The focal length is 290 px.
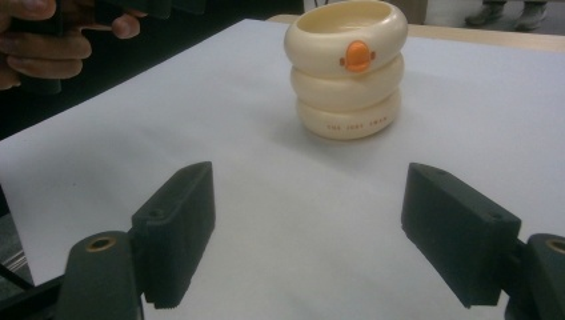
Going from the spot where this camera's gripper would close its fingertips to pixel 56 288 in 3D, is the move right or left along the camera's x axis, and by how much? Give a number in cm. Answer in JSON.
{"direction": "left", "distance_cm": 5.4}

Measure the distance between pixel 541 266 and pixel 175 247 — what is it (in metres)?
0.08

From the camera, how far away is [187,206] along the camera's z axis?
7.5 centimetres

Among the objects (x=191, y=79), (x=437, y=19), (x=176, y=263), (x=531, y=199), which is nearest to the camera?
(x=176, y=263)

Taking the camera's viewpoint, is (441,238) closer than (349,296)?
Yes

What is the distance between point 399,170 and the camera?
0.24 metres

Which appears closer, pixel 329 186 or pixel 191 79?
pixel 329 186

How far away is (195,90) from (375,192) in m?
0.30

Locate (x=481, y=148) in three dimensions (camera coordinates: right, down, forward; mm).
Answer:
(169, -9, 243)

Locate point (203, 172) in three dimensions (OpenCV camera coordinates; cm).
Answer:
(-2.5, 0.4, 9.0)

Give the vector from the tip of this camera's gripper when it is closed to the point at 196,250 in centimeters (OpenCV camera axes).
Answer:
(-3.3, 1.9, -3.0)

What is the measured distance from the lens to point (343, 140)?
0.28m

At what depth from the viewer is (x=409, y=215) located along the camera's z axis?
0.09m

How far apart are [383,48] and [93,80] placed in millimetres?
603

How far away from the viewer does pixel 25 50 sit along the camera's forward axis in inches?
7.64

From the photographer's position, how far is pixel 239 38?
53.9 centimetres

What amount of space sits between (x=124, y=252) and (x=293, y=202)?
0.18 metres

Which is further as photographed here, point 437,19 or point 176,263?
point 437,19

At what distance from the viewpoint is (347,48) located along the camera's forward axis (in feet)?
0.70

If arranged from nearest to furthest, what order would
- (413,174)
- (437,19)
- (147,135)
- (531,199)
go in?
(413,174) < (531,199) < (147,135) < (437,19)

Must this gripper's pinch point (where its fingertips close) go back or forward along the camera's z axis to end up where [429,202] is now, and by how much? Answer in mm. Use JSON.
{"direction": "back", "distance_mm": 28}

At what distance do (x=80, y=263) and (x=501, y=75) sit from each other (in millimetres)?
393

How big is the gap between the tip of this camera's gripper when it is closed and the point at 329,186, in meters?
0.14

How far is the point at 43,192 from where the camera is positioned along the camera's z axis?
30.5cm

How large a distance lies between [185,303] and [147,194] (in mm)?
123

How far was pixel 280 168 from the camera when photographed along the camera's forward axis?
0.27 meters

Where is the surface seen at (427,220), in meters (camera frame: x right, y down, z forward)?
(0.043, 0.018, 0.086)
